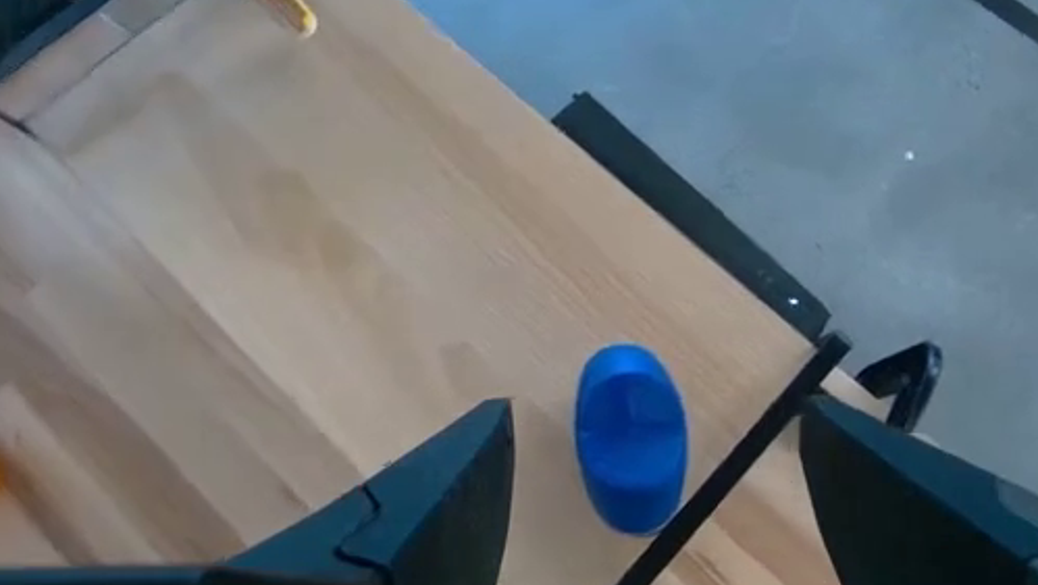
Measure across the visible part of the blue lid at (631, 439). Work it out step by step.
True size ≈ 3.8 cm
Edges: (577, 439), (685, 439)
Size in pixels = 685 - 577 = 108 px
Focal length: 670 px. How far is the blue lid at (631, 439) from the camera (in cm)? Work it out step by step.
Distance from the camera = focal length · true size / size in pixels = 670 · 3.8 / 108 = 23.6 cm
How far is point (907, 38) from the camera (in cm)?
158.4
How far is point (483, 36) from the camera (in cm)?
156.0
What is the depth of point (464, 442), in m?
0.086
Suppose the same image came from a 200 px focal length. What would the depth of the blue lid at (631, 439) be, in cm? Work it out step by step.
Distance from the camera = focal length · true size / size in pixels = 200 · 3.8 / 108 = 7.0 cm
